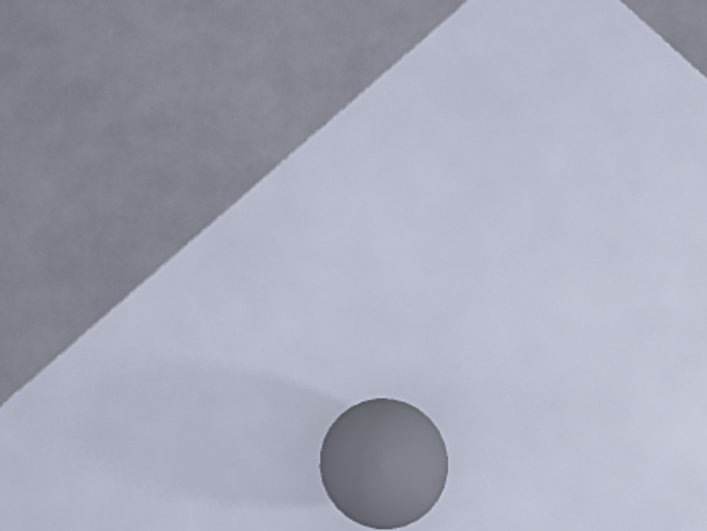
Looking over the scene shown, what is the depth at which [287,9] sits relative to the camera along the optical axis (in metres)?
1.295

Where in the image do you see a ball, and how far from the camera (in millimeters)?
(384, 463), 375 millimeters

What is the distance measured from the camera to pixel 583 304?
453 mm

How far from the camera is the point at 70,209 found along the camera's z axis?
1.243 metres

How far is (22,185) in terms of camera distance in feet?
4.123

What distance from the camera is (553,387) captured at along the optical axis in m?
0.444

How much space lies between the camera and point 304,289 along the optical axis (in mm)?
463

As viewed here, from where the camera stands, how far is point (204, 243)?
1.550 feet

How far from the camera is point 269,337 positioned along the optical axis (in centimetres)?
45.8
